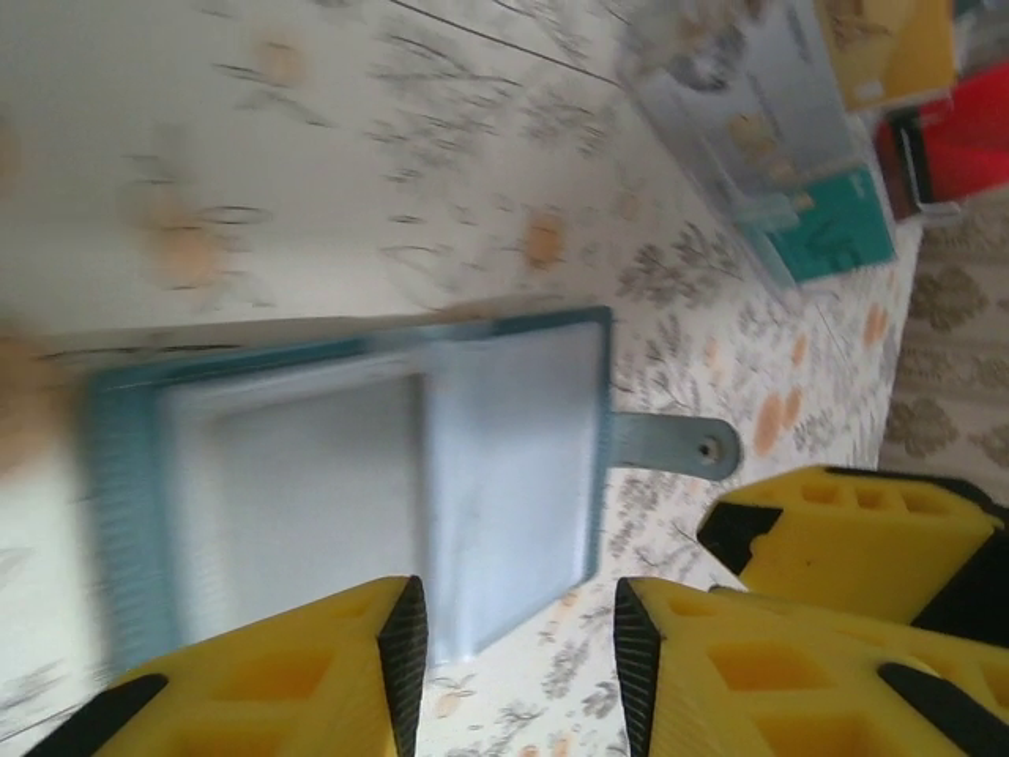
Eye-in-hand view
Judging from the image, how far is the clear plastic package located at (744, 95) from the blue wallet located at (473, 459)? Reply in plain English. The Euclidean distance from the clear plastic package located at (744, 95) to the blue wallet located at (473, 459) measures 0.155 m.
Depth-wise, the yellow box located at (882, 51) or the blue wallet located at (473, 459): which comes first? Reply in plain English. Between the yellow box located at (882, 51) and the blue wallet located at (473, 459), the one closer to the camera is the blue wallet.
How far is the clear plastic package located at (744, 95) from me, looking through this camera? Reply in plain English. The camera sees the clear plastic package located at (744, 95) at a depth of 0.209 m.
